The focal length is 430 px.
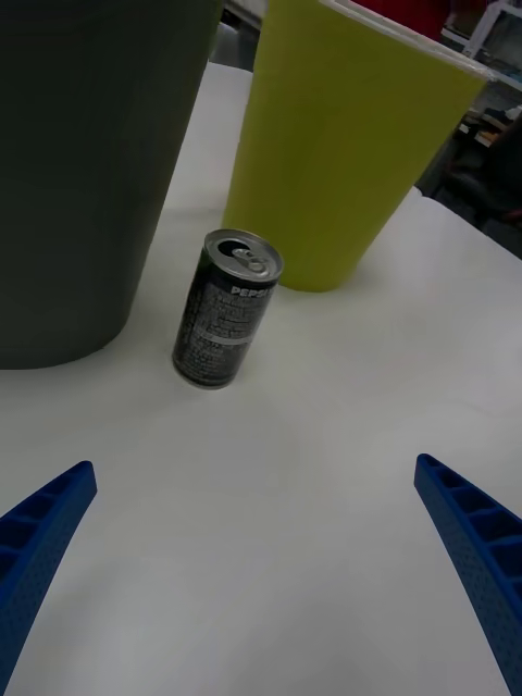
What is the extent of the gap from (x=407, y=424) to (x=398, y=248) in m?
0.339

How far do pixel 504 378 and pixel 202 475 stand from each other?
363 mm

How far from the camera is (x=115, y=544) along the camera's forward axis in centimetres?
22.3

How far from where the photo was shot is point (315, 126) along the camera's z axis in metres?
0.332

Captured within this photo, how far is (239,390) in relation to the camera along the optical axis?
325 mm

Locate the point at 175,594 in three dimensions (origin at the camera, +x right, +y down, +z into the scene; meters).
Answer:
(-0.043, 0.124, 0.216)

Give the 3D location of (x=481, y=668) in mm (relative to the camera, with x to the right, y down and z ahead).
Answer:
(125, 180, 240)

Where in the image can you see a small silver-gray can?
(227, 310)

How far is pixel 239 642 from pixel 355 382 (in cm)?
22.4

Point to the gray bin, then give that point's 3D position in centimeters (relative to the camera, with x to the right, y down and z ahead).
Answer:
(88,164), at (-7.8, -8.4, 19.2)

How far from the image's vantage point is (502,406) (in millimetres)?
425

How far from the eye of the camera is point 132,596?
209 mm

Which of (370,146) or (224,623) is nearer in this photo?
(224,623)

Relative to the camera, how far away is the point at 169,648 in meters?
0.199

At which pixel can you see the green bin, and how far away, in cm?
[348,143], 33.3 cm

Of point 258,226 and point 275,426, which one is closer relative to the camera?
point 275,426

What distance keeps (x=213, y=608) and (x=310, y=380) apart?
191 millimetres

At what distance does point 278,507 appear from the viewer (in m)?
0.268

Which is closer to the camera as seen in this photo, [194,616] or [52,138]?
[52,138]

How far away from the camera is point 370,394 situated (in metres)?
0.372
